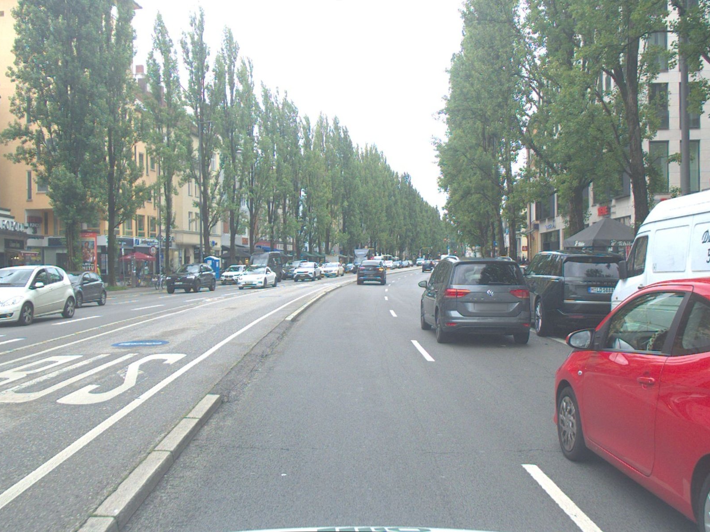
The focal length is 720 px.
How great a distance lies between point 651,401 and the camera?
4443 millimetres

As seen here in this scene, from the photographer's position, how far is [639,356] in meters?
4.82

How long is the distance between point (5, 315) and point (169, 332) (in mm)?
7663

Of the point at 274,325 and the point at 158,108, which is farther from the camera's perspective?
the point at 158,108

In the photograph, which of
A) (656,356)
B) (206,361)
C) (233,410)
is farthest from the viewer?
(206,361)

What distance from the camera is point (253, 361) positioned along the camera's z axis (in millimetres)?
10674

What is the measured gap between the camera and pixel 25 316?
19438 millimetres

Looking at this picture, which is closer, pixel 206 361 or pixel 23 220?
pixel 206 361

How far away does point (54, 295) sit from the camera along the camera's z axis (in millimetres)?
20835

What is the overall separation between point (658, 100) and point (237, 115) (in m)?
52.1

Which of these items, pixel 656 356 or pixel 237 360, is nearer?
pixel 656 356

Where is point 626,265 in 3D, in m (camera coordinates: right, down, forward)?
(4.50, -0.01, 12.00)

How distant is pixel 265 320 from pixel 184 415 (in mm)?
10837

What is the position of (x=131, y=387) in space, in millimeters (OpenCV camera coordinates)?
(-2580, 1333, 8194)

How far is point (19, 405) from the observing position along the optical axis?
7145 mm

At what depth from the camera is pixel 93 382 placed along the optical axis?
28.2 feet

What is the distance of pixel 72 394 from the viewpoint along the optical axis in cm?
783

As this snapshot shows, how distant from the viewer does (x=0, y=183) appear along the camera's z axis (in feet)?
191

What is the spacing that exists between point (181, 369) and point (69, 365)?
171cm

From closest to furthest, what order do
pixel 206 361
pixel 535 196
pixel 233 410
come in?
1. pixel 233 410
2. pixel 206 361
3. pixel 535 196

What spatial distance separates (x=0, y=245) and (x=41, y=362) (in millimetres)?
46853

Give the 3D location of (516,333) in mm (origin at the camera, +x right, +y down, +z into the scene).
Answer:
(3038, 1208, 13606)

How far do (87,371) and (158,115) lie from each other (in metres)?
53.3
